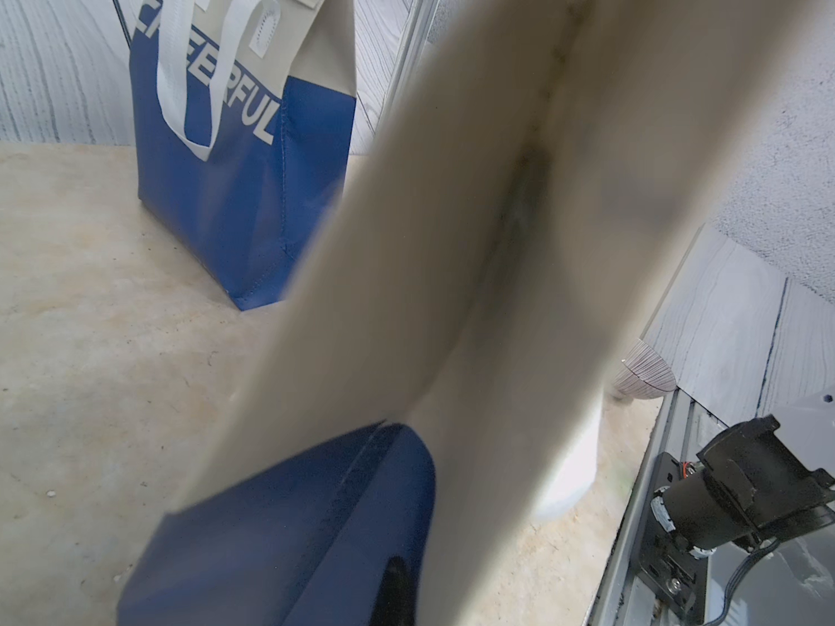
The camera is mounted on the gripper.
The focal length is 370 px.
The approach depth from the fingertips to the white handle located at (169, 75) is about 0.29 meters.
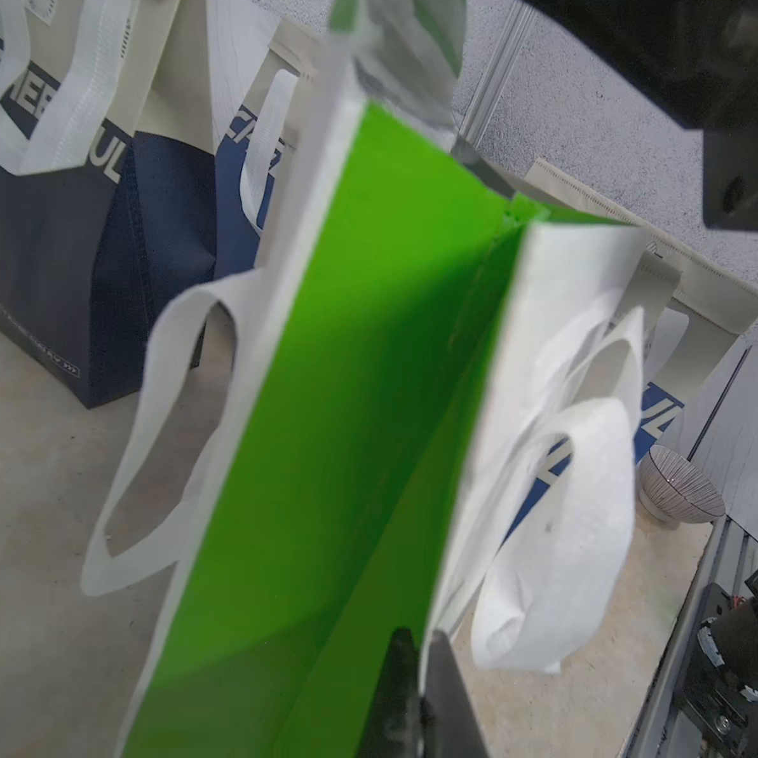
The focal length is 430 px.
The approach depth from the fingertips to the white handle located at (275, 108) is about 0.36 meters.
